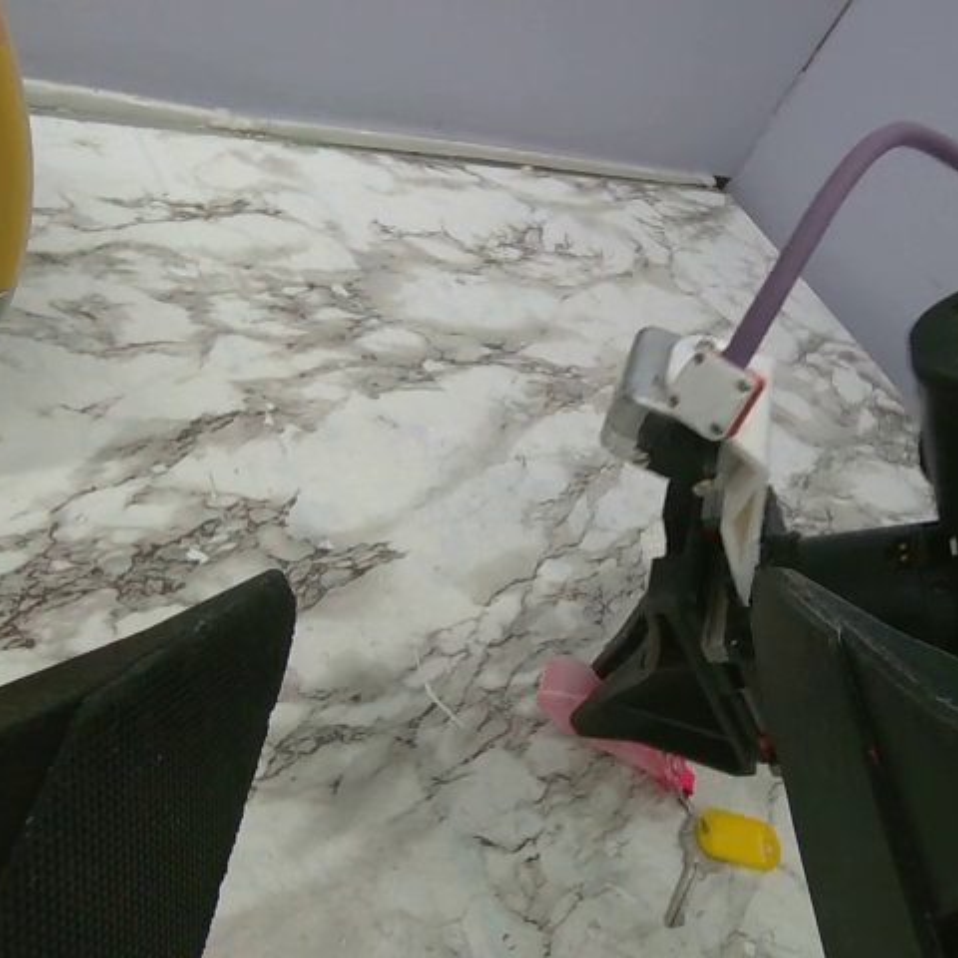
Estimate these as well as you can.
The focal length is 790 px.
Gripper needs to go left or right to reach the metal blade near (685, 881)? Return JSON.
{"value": "right"}
